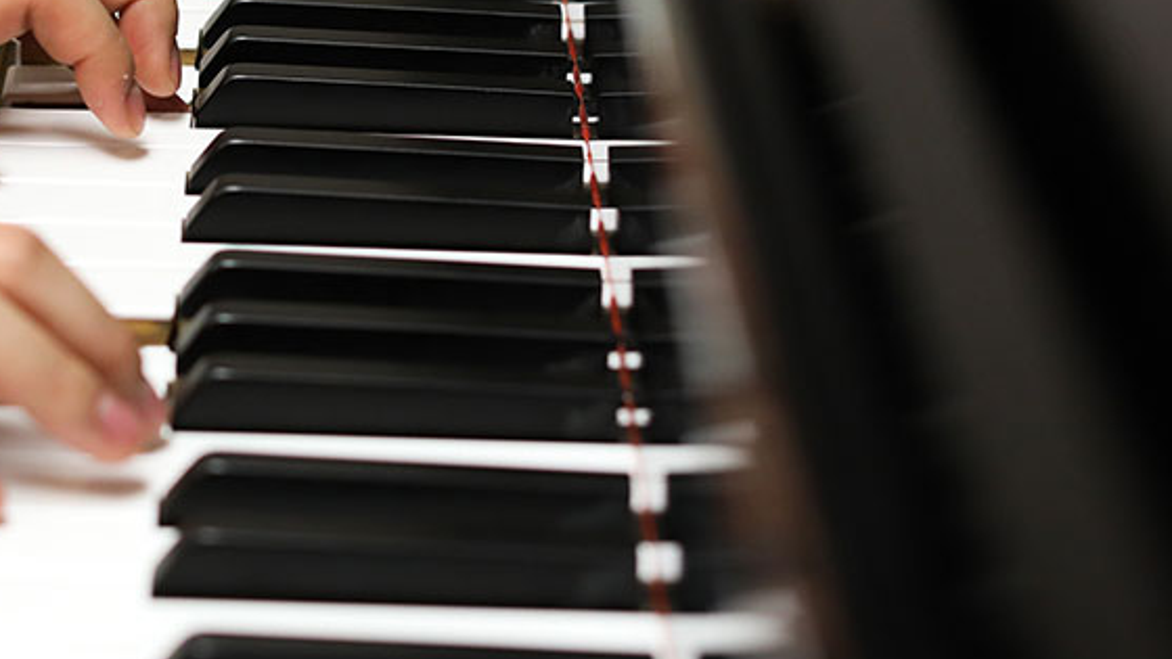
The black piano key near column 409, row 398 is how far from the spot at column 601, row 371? 4.3 centimeters.
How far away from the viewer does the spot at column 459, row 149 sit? 71.1 centimeters.
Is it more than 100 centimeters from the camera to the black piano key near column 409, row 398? No.
